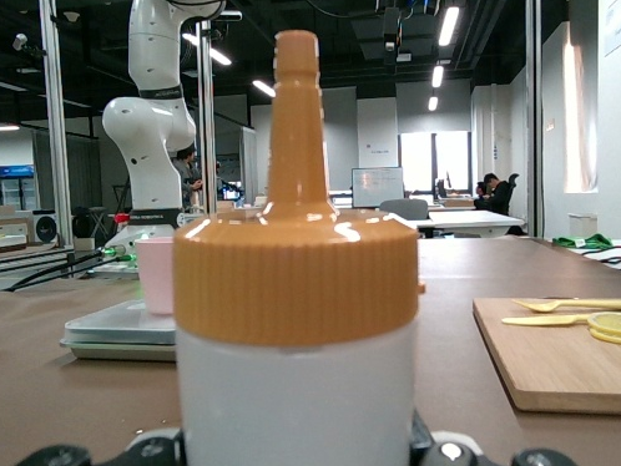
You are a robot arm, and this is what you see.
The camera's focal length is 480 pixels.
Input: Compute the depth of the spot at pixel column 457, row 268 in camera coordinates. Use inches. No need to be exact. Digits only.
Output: 41
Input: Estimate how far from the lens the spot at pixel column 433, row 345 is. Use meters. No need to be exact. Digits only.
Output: 0.52
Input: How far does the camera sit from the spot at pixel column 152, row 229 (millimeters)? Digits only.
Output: 1118
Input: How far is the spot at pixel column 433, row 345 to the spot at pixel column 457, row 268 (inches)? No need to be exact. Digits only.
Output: 21
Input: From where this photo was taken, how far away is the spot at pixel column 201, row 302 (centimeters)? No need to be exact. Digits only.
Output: 9
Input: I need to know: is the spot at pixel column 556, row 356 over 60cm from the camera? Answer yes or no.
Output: no
